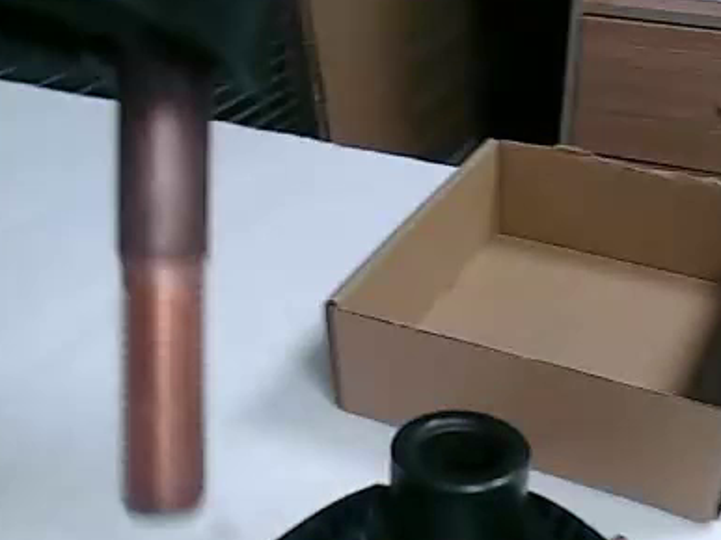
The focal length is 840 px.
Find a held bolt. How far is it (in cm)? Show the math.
Pixel: (163, 354)
Opposite edges: (157, 513), (165, 62)
Apparent span = sqrt((165 - 157)^2 + (513 - 62)^2) = 451 px
Actual span ≈ 5.2 cm
Depth = focal length * actual span / apparent span = 840 * 5.2 / 451 = 9.7 cm
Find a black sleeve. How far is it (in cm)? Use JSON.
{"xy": [455, 539], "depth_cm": 12.1}
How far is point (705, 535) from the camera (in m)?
0.285
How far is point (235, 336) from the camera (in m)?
0.369
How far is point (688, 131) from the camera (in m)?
1.122
